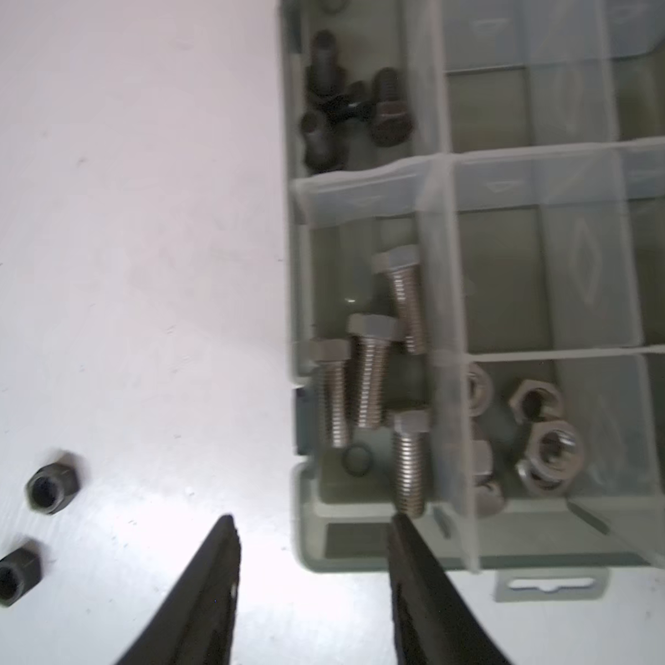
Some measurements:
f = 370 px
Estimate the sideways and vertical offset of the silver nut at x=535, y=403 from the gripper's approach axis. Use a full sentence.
The sideways and vertical offset from the gripper's axis to the silver nut at x=535, y=403 is 11.2 cm to the right and 2.9 cm down.
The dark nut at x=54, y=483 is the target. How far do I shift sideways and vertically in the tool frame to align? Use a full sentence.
Aligning the claw with the dark nut at x=54, y=483 in the end effector's frame takes 13.5 cm to the left and 7.1 cm down.
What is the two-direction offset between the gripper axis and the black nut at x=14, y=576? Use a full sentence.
Aligning the claw with the black nut at x=14, y=576 in the end effector's frame takes 15.6 cm to the left and 11.1 cm down.
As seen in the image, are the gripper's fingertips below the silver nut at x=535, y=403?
Yes.
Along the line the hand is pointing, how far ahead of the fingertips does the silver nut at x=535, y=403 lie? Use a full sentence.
Measured along the approach axis, the fingertips are short of the silver nut at x=535, y=403 by 8.6 cm.
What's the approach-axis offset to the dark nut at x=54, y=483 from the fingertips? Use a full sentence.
In the pointing direction, the distance still to close between the jaws and the dark nut at x=54, y=483 is 7.9 cm.
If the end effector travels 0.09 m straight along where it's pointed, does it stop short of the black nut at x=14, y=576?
No.
